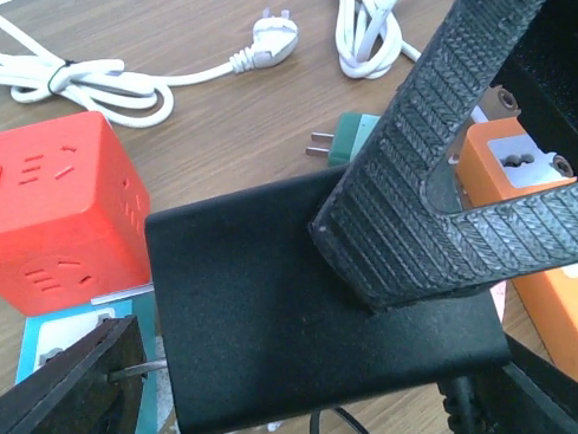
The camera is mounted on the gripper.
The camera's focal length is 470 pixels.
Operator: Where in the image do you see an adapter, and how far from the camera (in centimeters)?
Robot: [271, 318], 6.6 centimeters
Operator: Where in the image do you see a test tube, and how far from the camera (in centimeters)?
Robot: I can't tell, because I don't see any test tube.
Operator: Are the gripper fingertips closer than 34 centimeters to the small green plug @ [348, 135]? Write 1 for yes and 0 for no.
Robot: 1
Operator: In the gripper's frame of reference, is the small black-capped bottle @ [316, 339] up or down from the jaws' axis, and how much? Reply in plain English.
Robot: I can't spot any small black-capped bottle.
